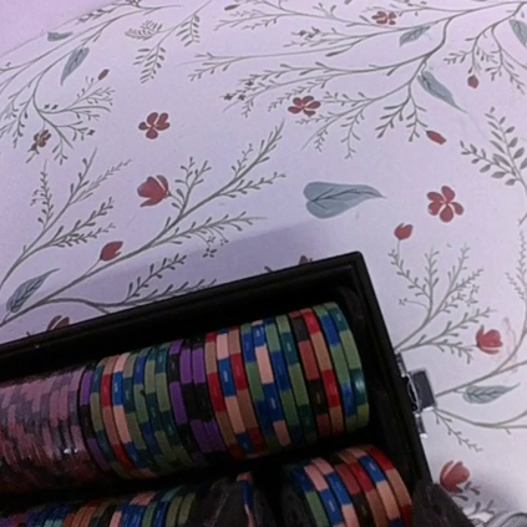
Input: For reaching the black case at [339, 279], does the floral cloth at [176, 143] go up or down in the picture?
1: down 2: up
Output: 1: down
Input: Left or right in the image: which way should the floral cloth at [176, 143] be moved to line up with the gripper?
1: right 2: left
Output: 1: right
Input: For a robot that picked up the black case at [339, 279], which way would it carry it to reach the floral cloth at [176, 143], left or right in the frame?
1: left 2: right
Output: 1: left
